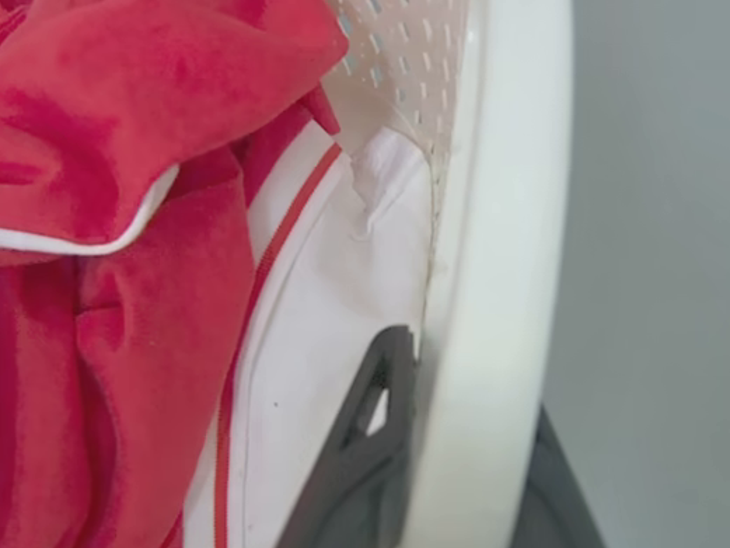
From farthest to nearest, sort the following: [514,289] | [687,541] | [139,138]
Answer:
[687,541] → [139,138] → [514,289]

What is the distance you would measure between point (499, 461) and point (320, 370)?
112 mm

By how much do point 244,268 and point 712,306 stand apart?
0.146 m

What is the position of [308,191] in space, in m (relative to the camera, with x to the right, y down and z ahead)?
(-0.013, -0.020, 0.172)

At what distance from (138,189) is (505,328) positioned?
9.7 centimetres

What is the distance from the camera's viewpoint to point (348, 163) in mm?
180

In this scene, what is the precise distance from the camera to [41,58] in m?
0.139

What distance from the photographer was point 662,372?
0.217 meters

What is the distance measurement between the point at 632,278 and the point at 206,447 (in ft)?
0.452

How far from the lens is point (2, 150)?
0.139 meters

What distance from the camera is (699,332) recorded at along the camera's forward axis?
21.5 cm

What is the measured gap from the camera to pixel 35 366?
0.163m

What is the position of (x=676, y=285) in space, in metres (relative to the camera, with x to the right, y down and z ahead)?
(0.100, 0.004, 0.218)

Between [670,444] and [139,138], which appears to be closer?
[139,138]

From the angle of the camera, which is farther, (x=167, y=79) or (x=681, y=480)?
(x=681, y=480)

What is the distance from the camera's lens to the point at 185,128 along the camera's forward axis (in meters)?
0.142

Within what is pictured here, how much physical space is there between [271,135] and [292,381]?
0.196 ft

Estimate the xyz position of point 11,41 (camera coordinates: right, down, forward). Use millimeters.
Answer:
(-77, -51, 157)

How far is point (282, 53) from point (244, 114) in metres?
0.016

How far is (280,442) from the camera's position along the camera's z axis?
0.581ft

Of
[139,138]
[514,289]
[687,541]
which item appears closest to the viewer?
[514,289]

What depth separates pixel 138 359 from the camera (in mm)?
163
